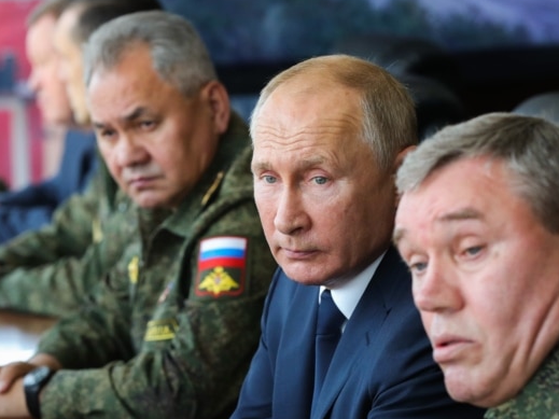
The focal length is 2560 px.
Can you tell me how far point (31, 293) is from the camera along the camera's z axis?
6881 mm

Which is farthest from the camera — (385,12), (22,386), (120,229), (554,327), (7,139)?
(7,139)

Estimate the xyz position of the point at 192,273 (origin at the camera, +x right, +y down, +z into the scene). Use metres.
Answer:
(-0.18, 0.13, 5.17)

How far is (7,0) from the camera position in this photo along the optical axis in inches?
616

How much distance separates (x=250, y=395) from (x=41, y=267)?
2.82 m

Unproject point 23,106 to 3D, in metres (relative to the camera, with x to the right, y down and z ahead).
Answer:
(-1.55, -0.62, 15.44)

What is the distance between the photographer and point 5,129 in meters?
15.8

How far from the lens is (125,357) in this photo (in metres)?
5.86

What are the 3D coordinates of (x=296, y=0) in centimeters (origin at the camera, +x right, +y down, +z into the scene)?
(8, -96, 1175)

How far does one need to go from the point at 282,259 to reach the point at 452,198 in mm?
989

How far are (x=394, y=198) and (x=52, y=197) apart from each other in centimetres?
624

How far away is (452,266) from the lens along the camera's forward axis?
306 cm

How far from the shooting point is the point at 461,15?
11.9 metres

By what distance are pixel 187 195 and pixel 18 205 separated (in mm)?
4457

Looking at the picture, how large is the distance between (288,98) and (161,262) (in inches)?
66.1

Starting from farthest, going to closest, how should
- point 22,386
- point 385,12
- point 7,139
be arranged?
point 7,139, point 385,12, point 22,386

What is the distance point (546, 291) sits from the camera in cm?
300

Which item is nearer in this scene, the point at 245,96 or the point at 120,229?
the point at 120,229

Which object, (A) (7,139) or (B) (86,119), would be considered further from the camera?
(A) (7,139)

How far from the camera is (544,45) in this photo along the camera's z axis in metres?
12.0

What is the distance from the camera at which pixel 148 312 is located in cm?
567

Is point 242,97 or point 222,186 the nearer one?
point 222,186

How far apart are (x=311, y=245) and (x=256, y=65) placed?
7.85 meters
